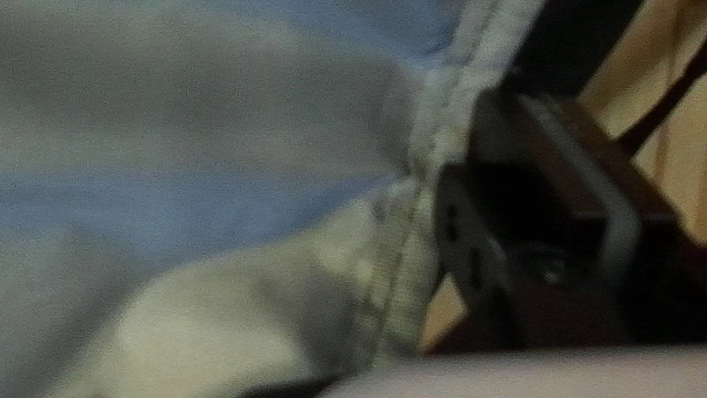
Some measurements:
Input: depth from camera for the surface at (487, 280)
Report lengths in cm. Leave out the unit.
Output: 13.4
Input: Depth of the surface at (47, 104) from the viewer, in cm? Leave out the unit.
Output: 12.9
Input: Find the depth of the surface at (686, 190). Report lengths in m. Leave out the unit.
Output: 0.436
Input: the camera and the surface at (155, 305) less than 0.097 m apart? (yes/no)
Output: no
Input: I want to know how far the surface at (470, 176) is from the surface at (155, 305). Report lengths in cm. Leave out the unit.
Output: 5.5
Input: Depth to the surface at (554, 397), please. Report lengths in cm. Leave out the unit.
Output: 9.2
